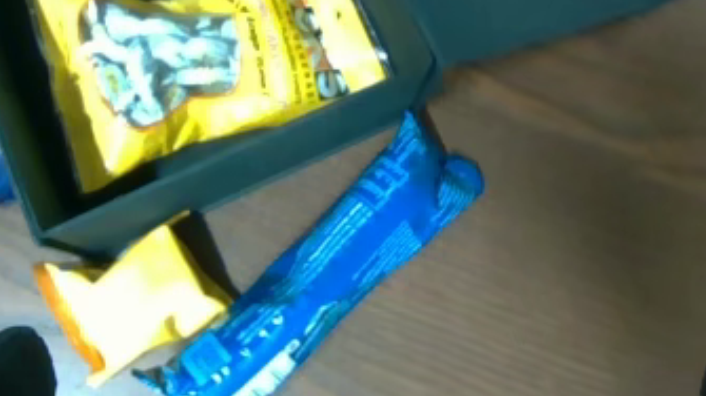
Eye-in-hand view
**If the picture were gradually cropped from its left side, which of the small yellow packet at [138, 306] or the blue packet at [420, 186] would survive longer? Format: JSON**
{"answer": "the blue packet"}

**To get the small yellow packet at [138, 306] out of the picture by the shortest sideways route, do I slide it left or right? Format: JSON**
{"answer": "left"}

